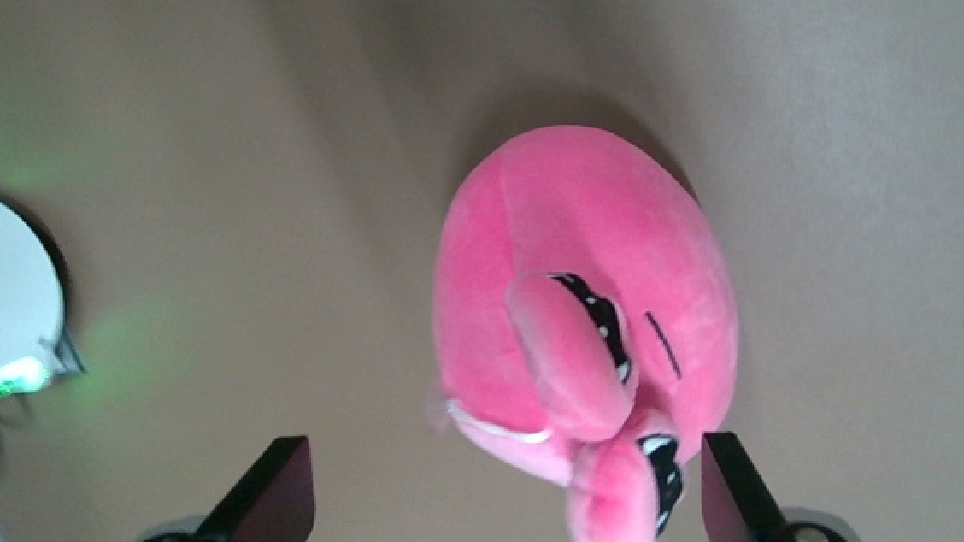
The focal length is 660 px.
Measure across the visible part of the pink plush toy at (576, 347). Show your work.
Actual size ≈ 14.9 cm
Edges: (475, 443), (708, 224)
Size in pixels = √((708 - 475)² + (443 - 224)²) = 320 px
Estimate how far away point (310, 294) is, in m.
0.466
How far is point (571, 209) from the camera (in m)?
0.288
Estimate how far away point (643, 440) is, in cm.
24.2
